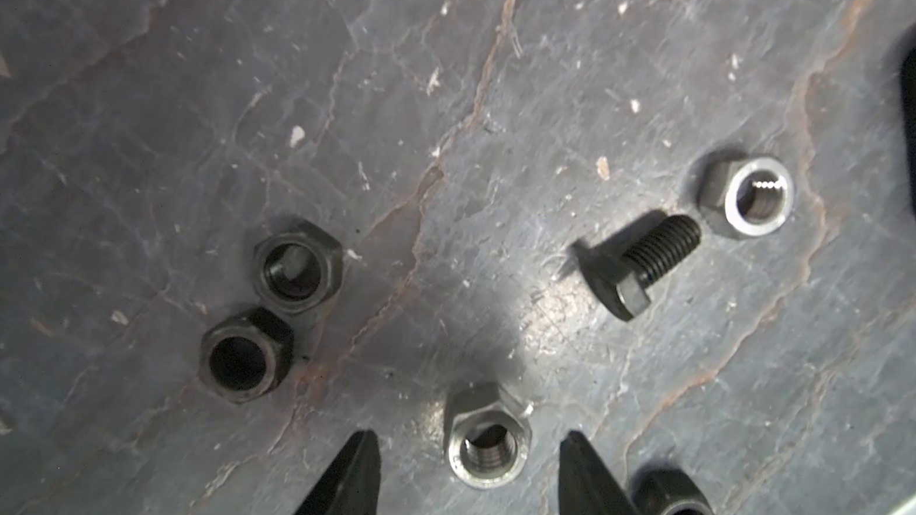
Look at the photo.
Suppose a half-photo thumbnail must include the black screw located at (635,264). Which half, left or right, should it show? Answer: right
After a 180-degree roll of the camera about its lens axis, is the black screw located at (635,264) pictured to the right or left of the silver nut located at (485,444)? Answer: left
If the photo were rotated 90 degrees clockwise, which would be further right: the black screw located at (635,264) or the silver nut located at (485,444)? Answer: the black screw
